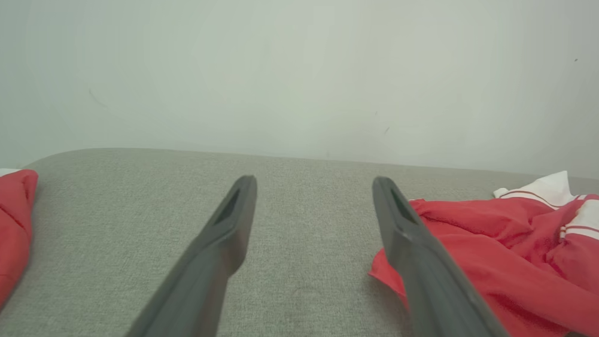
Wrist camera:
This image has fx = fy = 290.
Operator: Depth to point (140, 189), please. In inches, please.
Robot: About 12.9 in.
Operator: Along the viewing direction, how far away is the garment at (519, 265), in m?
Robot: 0.210 m from the camera.
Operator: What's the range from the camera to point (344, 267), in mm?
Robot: I'd estimate 247 mm.
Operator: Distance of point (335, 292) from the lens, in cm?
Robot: Roughly 22.5 cm from the viewpoint.
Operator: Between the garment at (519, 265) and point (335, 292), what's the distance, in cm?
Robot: My estimate is 14.1 cm.
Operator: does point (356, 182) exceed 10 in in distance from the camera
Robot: yes
